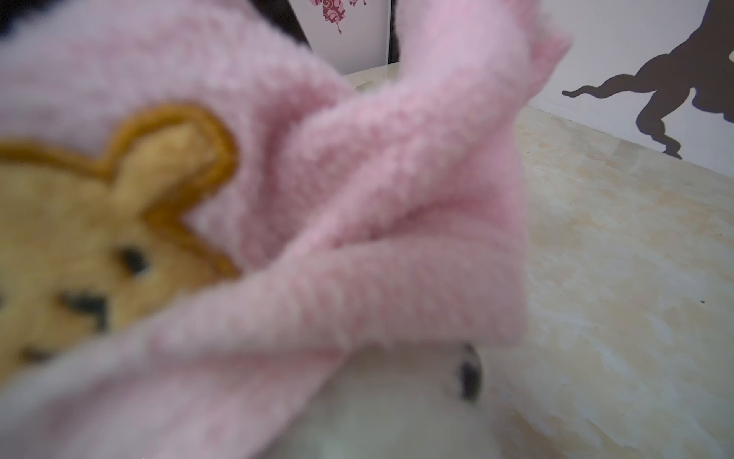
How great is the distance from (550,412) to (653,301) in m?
0.147

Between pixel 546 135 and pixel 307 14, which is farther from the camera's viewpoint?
pixel 307 14

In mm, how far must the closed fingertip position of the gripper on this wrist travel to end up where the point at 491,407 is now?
138

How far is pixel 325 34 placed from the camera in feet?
2.129

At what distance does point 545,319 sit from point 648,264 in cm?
13.2

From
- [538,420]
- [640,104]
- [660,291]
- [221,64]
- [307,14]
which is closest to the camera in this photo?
[221,64]

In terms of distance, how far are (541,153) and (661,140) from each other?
20.3 centimetres

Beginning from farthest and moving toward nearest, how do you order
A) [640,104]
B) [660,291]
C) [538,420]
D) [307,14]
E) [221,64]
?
[307,14]
[640,104]
[660,291]
[538,420]
[221,64]

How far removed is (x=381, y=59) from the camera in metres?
0.767

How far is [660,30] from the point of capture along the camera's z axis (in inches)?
14.82

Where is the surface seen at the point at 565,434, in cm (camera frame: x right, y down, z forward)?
(13.1, 12.7, 16.1)

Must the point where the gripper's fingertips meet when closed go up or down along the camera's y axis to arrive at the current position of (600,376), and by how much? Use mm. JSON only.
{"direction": "down", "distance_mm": 55}

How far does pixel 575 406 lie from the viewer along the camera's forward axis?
0.171 meters

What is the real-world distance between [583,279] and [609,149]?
10.95 inches

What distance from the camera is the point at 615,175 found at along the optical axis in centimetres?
34.4

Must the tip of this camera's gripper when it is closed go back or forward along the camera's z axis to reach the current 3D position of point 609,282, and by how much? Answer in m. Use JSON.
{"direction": "forward", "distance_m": 0.139}

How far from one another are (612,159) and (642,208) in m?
0.105

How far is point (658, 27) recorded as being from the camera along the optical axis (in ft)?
1.235

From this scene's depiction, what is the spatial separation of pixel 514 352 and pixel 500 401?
1.47 inches

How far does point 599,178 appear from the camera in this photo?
13.36 inches

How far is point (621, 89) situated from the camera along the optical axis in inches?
16.72

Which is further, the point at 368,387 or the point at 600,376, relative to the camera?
the point at 600,376

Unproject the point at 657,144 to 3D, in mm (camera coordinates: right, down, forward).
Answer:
(477, -108, 407)

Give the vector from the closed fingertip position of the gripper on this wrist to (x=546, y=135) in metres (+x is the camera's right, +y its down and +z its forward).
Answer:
(0.312, -0.175, 0.327)

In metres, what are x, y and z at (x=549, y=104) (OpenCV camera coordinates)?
(0.382, -0.209, 0.508)

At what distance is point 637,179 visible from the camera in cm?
33.8

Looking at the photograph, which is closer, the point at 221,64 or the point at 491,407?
the point at 221,64
